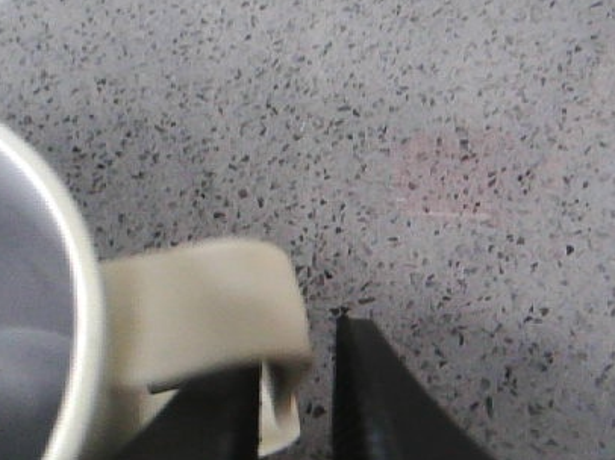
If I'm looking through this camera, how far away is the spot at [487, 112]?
0.222 meters
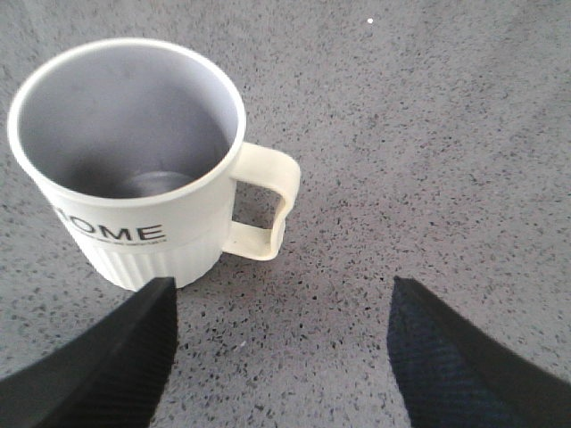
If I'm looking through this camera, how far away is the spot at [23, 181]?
0.251 meters
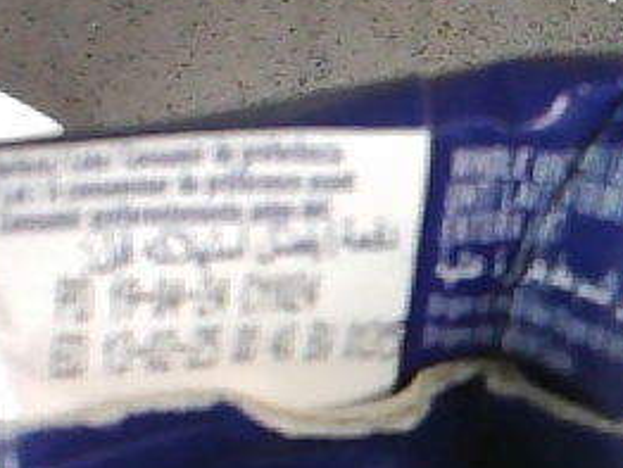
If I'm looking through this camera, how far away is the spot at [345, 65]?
0.457 meters
